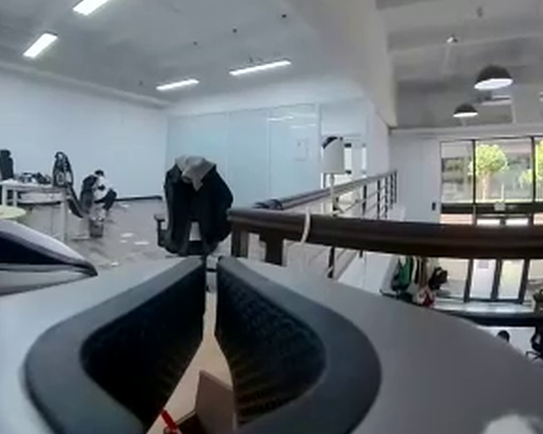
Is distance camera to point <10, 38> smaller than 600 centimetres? Yes
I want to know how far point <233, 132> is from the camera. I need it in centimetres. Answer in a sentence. Looking through the camera, point <233, 132> is about 542.1 centimetres away.
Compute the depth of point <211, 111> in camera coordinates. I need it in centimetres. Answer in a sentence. In camera coordinates, point <211, 111> has a depth of 553.6 centimetres.
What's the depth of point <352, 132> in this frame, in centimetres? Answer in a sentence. Relative to the camera, point <352, 132> sits at a depth of 488.7 centimetres.
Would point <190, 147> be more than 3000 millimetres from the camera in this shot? Yes
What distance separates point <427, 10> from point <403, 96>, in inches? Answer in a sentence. Point <427, 10> and point <403, 96> are 101.2 inches apart.
